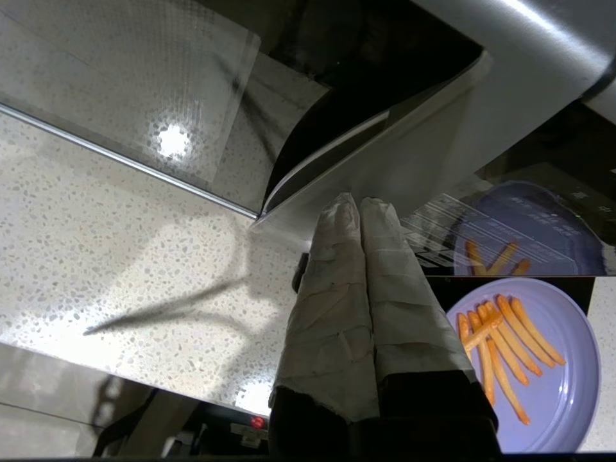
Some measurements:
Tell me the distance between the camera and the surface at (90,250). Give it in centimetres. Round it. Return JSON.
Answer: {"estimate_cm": 31}
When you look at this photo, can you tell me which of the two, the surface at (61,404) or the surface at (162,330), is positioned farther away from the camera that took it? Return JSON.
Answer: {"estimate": "surface at (61,404)"}
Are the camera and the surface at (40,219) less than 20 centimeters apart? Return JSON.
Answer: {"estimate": false}
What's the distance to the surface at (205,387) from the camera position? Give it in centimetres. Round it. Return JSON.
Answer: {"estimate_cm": 32}
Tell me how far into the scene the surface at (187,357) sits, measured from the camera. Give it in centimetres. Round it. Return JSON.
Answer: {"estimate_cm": 32}
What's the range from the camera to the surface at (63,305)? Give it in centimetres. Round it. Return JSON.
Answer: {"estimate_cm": 30}
